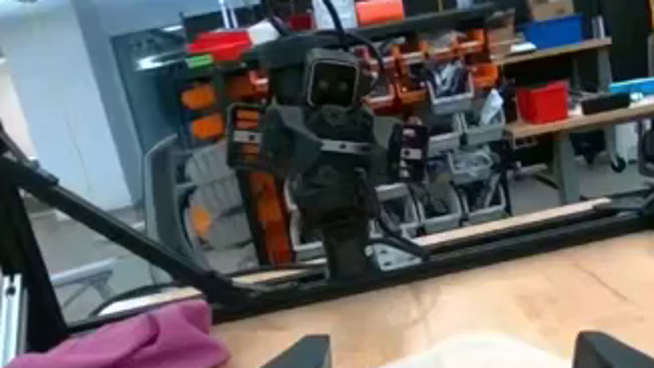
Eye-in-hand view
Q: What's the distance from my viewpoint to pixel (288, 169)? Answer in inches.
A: 22.4 in
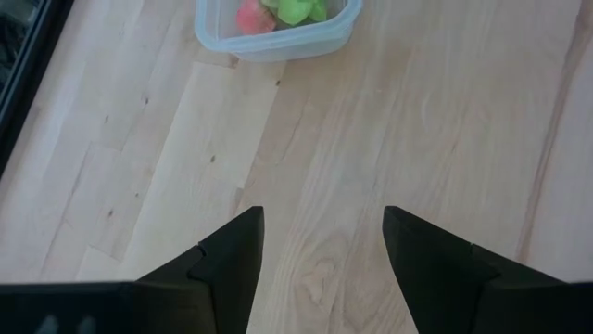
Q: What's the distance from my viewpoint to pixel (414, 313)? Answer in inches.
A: 3.4 in
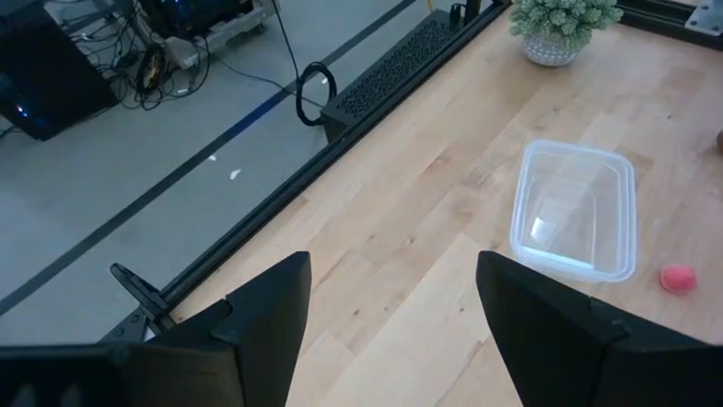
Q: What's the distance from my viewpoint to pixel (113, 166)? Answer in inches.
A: 74.9 in
